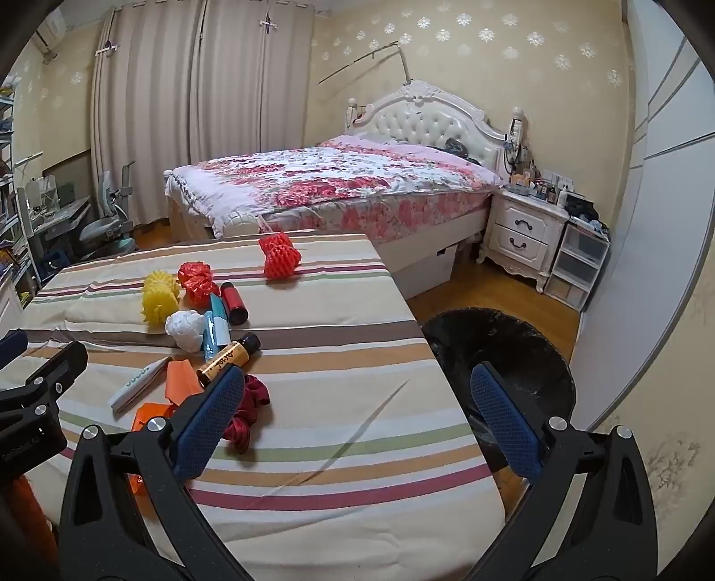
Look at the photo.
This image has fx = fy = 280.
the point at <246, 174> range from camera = 1.02 meters.
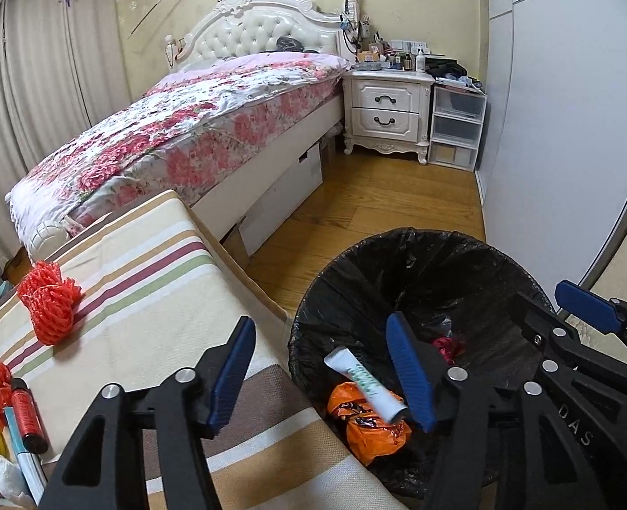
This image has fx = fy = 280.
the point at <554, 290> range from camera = 0.39 meters.
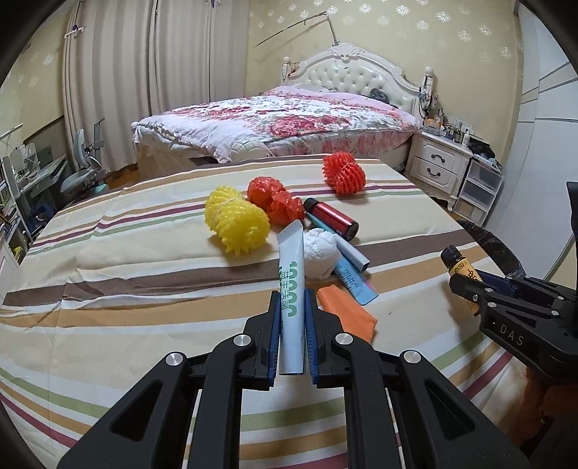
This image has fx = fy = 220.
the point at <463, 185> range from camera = 1.39 meters.
